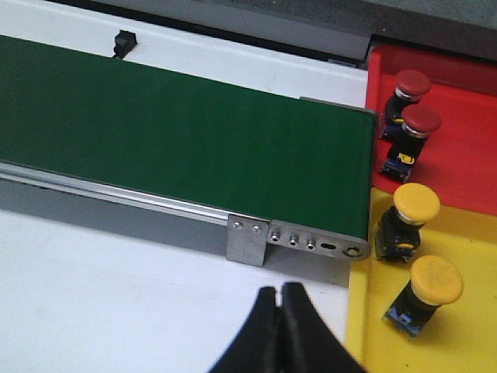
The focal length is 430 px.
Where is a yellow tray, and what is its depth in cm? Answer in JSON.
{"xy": [484, 362], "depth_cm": 34.9}
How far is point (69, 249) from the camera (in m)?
0.375
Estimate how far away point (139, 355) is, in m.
0.327
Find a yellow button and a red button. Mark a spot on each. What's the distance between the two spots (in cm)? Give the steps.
Yellow button: pixel (436, 281), depth: about 30.4 cm
Red button: pixel (414, 83), depth: about 44.1 cm
Offset across the image: about 17.7 cm
Depth offset = 44.1 - 30.4 = 13.7 cm
Total distance = sqrt(offset across the image^2 + depth offset^2) = sqrt(17.7^2 + 13.7^2) = 22.4 cm
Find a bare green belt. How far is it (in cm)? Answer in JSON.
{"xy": [96, 126], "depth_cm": 36.9}
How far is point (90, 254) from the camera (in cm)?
37.4
